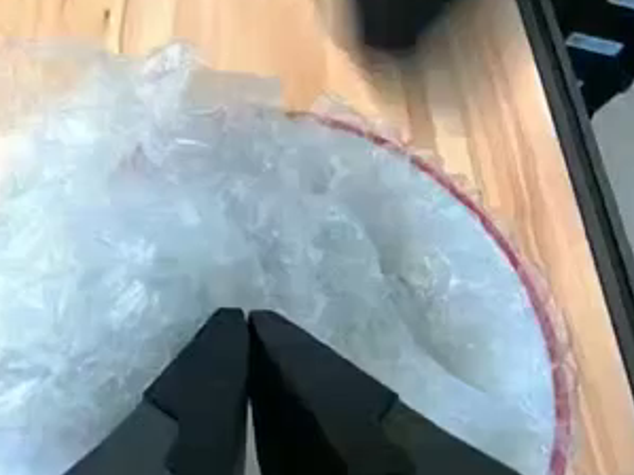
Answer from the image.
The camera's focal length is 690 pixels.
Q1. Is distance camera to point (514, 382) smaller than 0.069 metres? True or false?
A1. false

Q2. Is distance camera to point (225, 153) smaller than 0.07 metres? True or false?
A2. false

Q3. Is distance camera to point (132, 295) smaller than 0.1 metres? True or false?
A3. false

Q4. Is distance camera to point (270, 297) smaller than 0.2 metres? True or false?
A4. true

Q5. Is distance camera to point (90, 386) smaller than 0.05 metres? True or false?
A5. false

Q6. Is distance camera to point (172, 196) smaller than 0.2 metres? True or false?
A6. true

